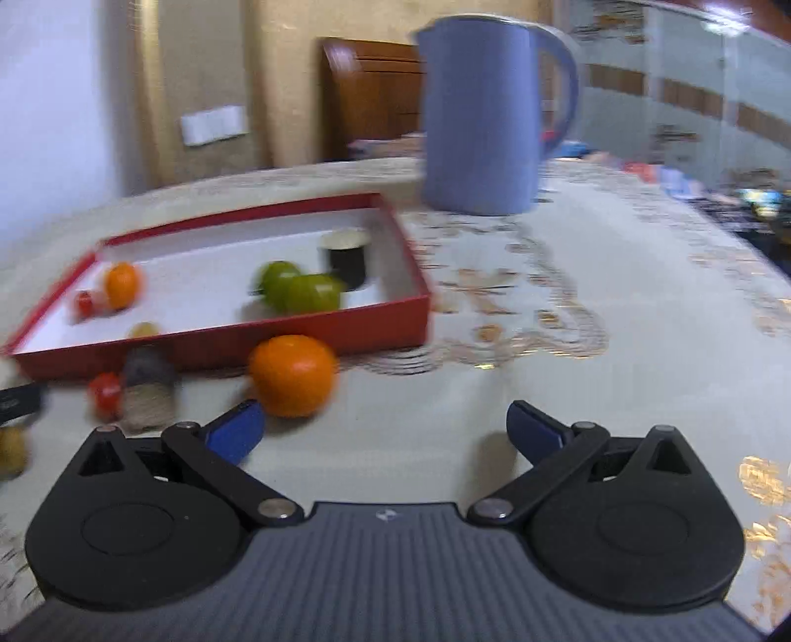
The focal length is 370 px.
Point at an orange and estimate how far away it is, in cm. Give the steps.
Pixel: (292, 369)
Edge pixels: (250, 376), (335, 376)
Span in the image = 335 − 250 = 85 px
Actual span ≈ 3.9 cm
Depth = focal length × actual span / span in the image = 370 × 3.9 / 85 = 17.0 cm
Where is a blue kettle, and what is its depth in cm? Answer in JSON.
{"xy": [487, 148], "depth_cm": 35.6}
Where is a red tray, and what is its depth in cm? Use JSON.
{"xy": [198, 266], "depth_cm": 31.0}
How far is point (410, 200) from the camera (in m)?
0.428
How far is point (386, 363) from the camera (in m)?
0.204
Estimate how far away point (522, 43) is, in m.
0.298
